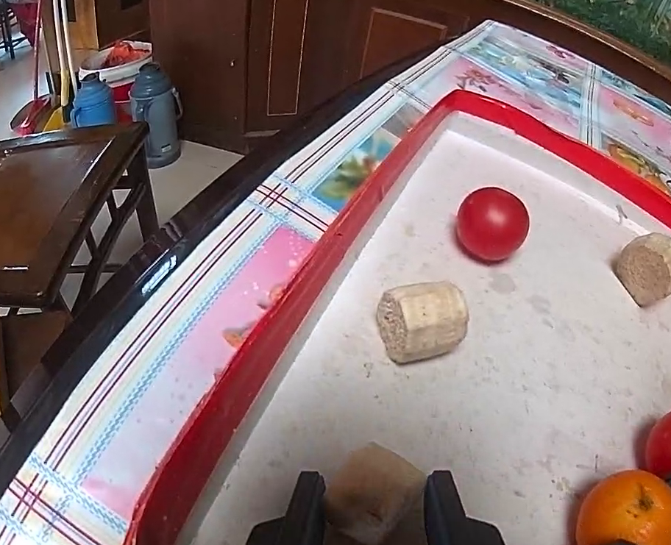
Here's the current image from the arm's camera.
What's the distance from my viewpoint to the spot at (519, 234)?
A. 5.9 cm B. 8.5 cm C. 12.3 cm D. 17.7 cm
D
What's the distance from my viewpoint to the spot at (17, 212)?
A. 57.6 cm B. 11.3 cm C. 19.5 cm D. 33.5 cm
A
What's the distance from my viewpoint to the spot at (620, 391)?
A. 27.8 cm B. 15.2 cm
B
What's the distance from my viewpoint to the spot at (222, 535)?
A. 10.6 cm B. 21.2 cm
A
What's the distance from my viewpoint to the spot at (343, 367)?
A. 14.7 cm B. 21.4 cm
A
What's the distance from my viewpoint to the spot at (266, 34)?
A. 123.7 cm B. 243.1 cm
A
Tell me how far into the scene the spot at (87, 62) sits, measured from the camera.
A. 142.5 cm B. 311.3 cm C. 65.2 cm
A
